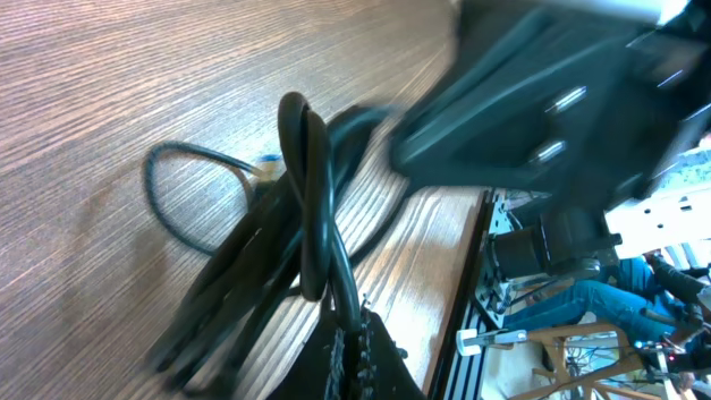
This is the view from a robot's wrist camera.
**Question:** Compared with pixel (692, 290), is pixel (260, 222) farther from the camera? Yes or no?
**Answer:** No.

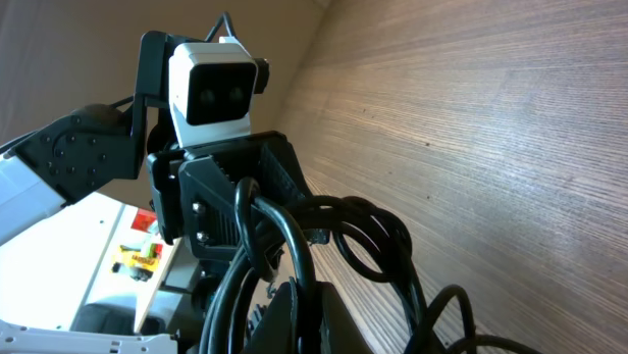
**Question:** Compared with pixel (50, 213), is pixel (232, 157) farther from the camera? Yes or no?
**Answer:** No.

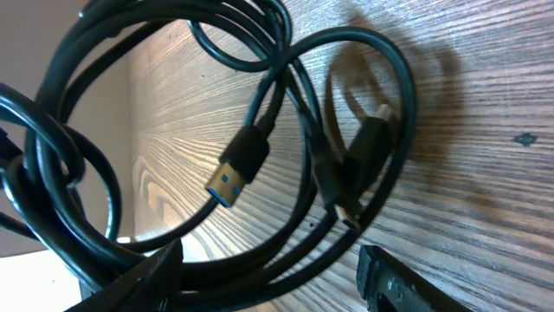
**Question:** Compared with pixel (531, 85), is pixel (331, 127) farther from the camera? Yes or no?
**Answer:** Yes.

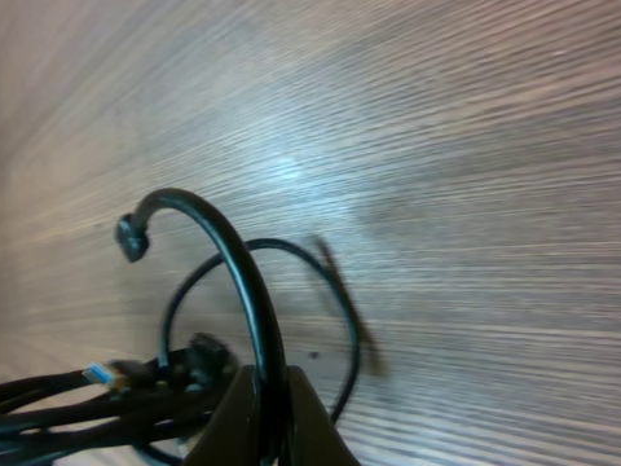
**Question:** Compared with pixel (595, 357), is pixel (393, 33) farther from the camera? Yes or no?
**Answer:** Yes.

